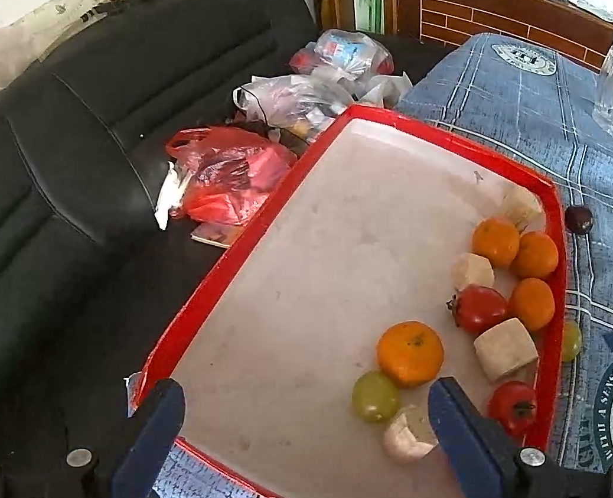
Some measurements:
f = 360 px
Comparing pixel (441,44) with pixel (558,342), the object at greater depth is pixel (441,44).
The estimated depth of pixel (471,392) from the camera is 181 millimetres.
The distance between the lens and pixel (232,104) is 908 millimetres.
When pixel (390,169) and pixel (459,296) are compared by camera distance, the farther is pixel (390,169).
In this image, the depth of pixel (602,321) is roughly 208 millimetres.
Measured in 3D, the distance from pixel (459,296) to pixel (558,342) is 71 millimetres.
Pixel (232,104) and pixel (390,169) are 738 millimetres apart.
